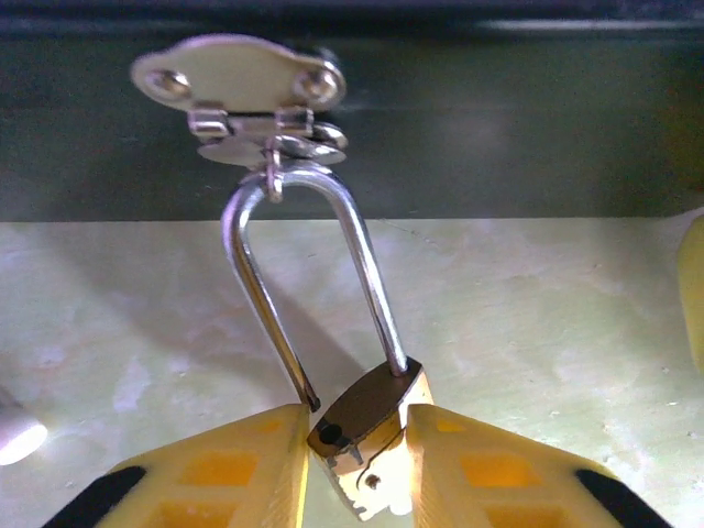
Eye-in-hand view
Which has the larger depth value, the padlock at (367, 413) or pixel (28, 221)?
pixel (28, 221)
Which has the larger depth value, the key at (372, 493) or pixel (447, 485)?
the key at (372, 493)
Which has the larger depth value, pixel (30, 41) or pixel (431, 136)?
pixel (431, 136)
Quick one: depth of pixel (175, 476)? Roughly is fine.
63 mm
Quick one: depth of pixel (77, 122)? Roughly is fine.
70 mm
